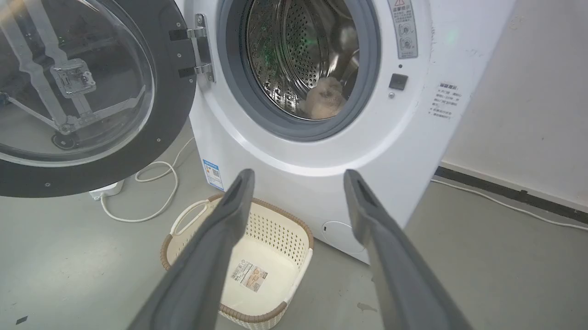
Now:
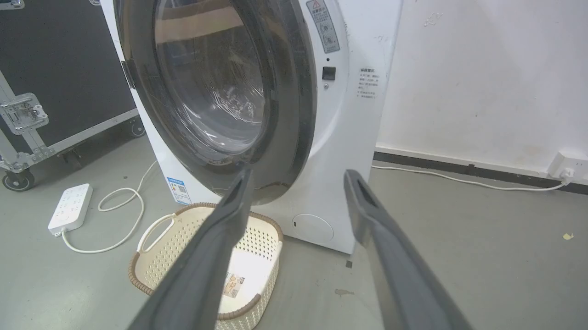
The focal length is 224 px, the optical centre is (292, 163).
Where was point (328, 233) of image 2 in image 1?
[359, 245]
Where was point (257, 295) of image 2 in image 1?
[283, 303]
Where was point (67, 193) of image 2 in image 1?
hidden
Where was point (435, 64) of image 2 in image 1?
[507, 75]
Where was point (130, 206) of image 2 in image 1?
[165, 180]
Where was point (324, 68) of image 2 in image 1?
[394, 75]
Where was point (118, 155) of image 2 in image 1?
hidden
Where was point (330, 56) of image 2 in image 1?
[404, 62]
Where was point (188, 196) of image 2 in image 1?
[221, 181]
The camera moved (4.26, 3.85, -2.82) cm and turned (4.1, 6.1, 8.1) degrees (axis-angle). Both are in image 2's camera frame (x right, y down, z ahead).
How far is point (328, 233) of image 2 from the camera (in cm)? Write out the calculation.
Match in image 1: (359, 245)
Lens distortion: small
With the camera's turn undone = (359, 245) rotated by (-4.1, -6.1, -8.1) degrees = (347, 252)
Shift in x = 347 - 328 = 19 px
Pixels from centre = 347 - 292 = 55 px
Depth = (focal length · move right - pixels from centre · move ahead) / shift = (224 · 4.26 - 55 · (-2.82)) / 19 = (954.24 - (-155.1)) / 19 = 1109.34 / 19 = 58.4 cm
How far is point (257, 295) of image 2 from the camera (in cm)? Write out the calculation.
Match in image 1: (283, 303)
Lens distortion: small
With the camera's turn undone = (283, 303) rotated by (-4.1, -6.1, -8.1) degrees = (280, 329)
Shift in y = 329 - 295 = 34 px
Pixels from centre = 329 - 163 = 166 px
Depth = (focal length · move down - pixels from centre · move ahead) / shift = (224 · 3.85 - 166 · (-2.82)) / 34 = (862.4 - (-468.12)) / 34 = 1330.52 / 34 = 39.1 cm
